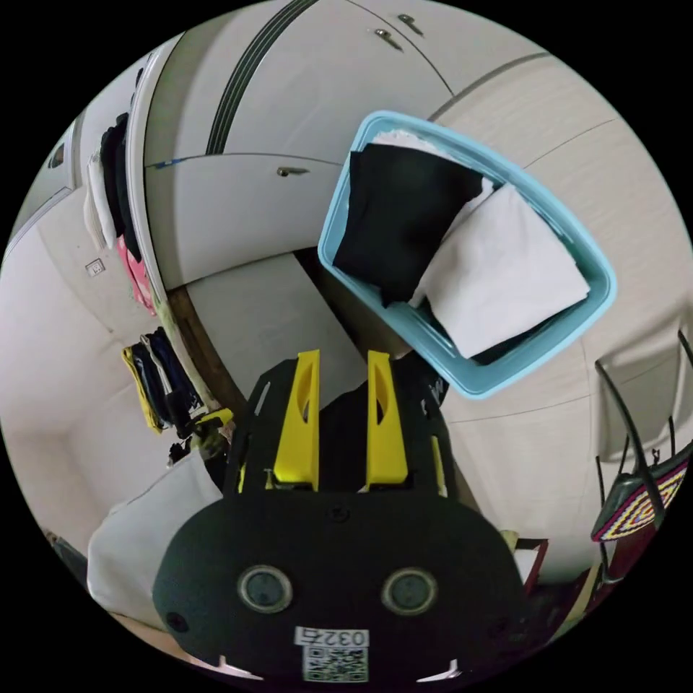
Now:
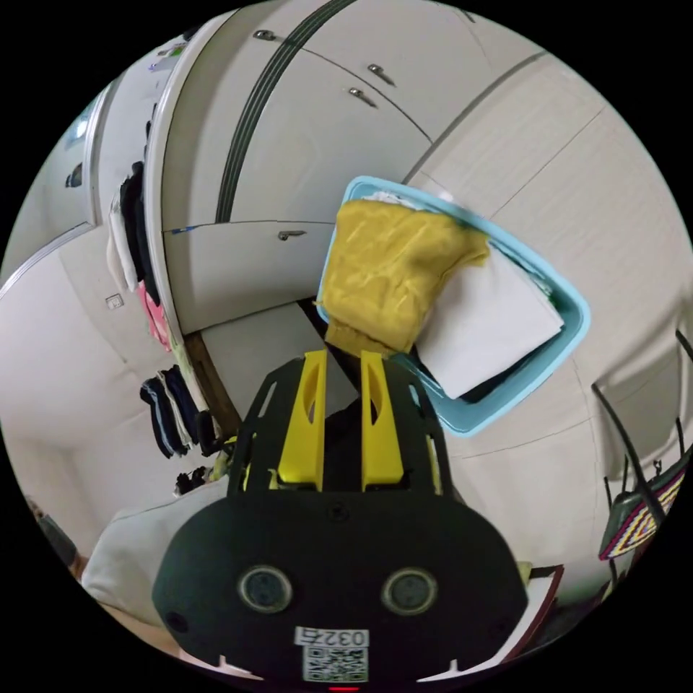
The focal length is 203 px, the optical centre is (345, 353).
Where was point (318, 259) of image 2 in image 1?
[319, 205]
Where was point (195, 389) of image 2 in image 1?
[182, 351]
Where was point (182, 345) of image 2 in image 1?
[165, 302]
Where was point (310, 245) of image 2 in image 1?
[312, 186]
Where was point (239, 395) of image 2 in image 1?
[229, 355]
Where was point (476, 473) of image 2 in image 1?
[470, 439]
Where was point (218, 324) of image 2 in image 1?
[206, 277]
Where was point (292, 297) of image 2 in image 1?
[289, 247]
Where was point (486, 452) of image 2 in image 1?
[483, 418]
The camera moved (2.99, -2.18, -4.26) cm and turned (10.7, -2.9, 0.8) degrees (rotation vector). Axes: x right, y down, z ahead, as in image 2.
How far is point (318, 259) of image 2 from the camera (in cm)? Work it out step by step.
Same point in image 1: (319, 205)
Lens distortion: too large to triangulate
Depth by eye ≈ 57.9 cm
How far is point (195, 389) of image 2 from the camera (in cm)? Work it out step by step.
Same point in image 1: (182, 351)
Lens distortion: too large to triangulate
Depth by eye ≈ 46.0 cm
